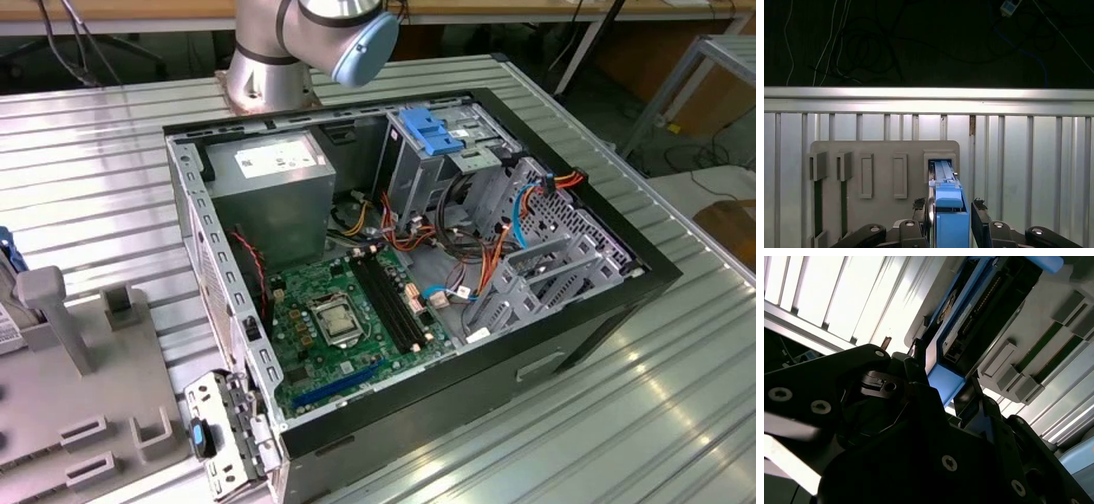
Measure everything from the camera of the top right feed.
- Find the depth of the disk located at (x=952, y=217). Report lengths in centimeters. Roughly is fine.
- About 12cm
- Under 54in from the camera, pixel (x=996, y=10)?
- Yes
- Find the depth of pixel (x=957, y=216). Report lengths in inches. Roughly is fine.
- About 5in
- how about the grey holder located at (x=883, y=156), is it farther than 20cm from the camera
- Yes
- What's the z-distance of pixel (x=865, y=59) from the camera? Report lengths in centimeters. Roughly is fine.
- About 113cm
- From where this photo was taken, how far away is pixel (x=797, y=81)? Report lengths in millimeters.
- About 1151mm
